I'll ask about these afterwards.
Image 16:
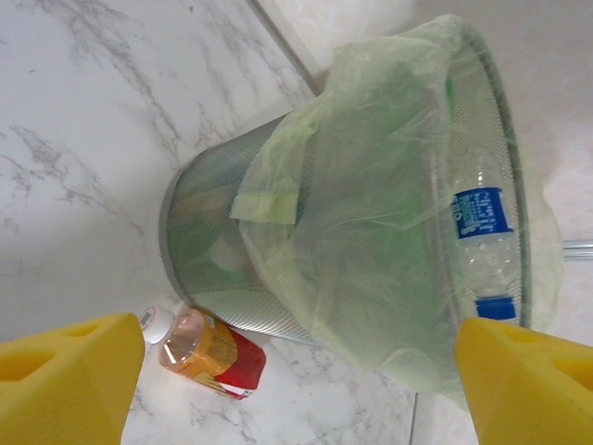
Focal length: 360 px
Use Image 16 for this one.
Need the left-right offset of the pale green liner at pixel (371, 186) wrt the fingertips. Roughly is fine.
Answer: Estimate: 3cm right.
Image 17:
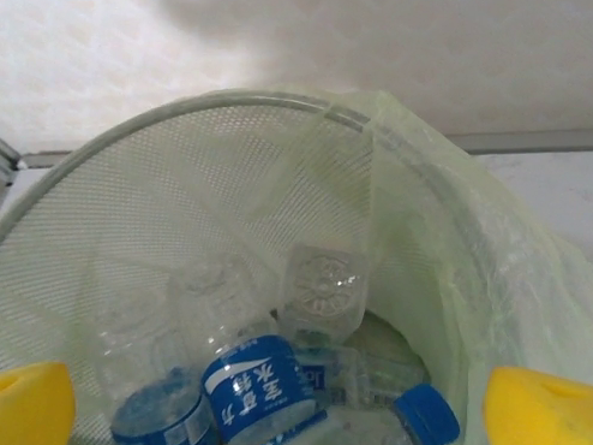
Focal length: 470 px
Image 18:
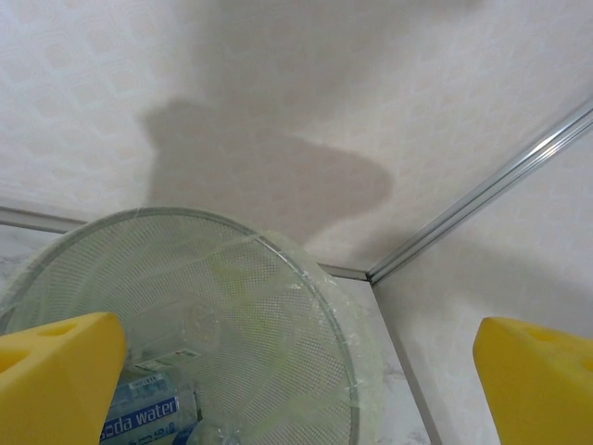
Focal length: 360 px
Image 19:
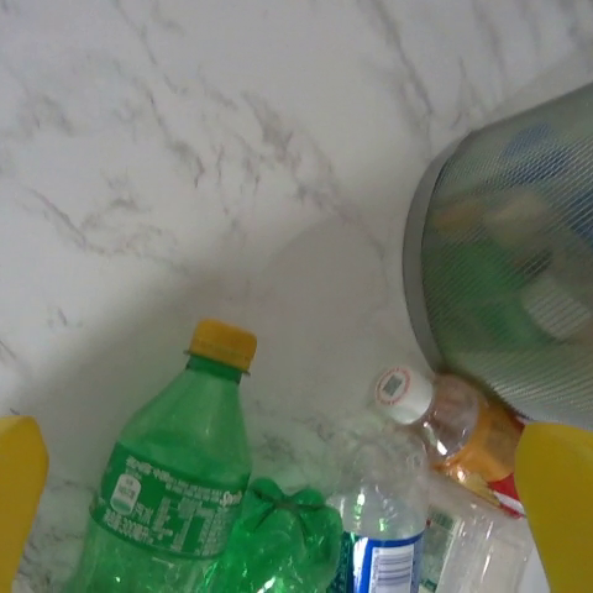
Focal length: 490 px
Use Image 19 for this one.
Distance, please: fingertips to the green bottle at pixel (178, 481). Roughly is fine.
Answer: Around 11cm to the green bottle at pixel (178, 481).
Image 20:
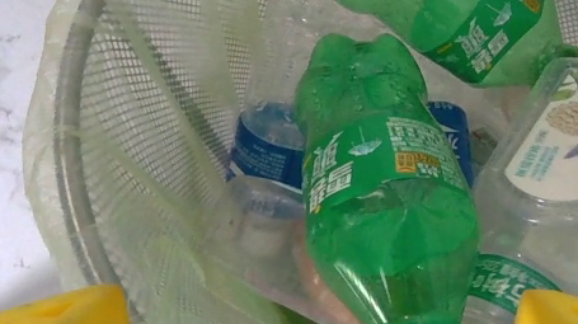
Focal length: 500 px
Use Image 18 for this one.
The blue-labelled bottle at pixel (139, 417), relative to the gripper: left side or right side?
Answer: left
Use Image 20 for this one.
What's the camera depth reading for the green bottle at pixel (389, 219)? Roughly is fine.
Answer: About 16cm.
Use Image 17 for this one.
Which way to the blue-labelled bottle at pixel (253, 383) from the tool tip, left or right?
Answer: It's left for the blue-labelled bottle at pixel (253, 383).
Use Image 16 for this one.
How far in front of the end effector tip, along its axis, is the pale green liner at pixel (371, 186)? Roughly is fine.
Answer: 9cm.
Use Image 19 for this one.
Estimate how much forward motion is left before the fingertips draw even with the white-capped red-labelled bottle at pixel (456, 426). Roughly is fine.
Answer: The white-capped red-labelled bottle at pixel (456, 426) is 14cm ahead.
